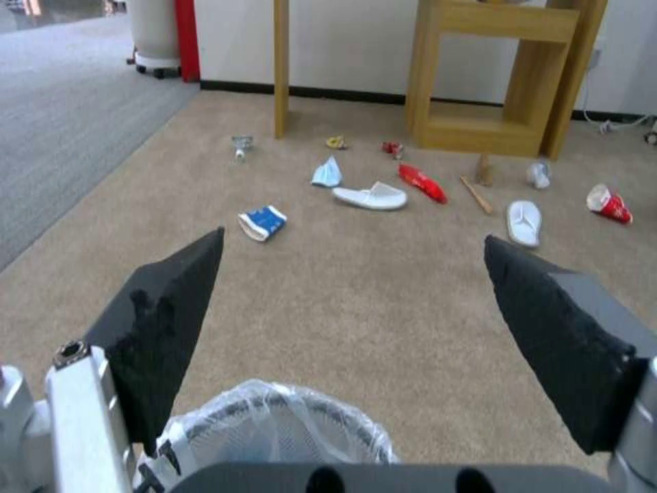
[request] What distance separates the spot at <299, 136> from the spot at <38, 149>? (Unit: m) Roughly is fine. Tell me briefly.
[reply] I get 1.1m.
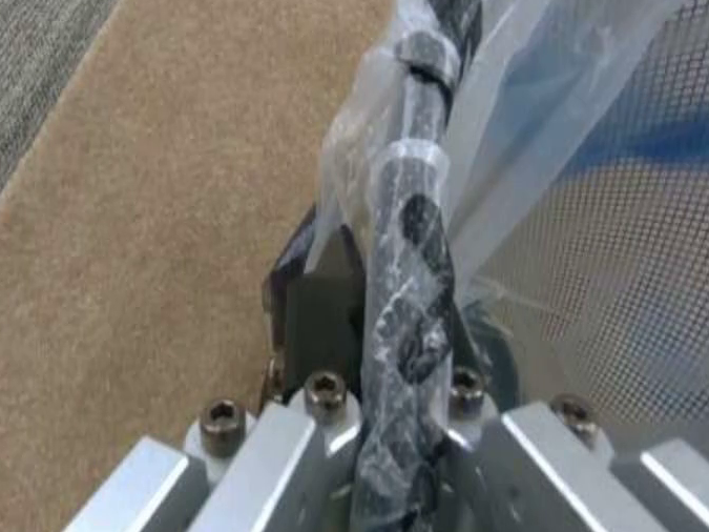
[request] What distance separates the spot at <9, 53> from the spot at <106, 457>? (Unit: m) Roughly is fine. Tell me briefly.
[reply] I get 0.3m.
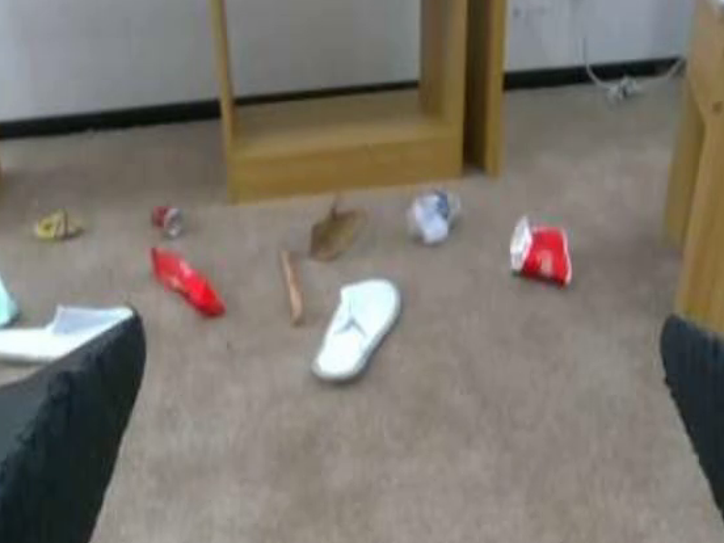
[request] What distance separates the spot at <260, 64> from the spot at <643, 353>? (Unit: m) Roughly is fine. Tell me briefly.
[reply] I get 1.5m.
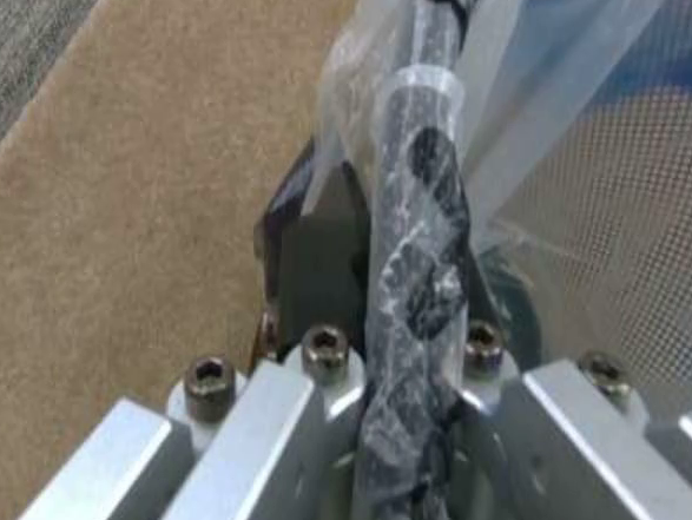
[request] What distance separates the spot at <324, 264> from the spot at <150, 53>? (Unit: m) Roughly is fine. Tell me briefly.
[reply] I get 0.4m.
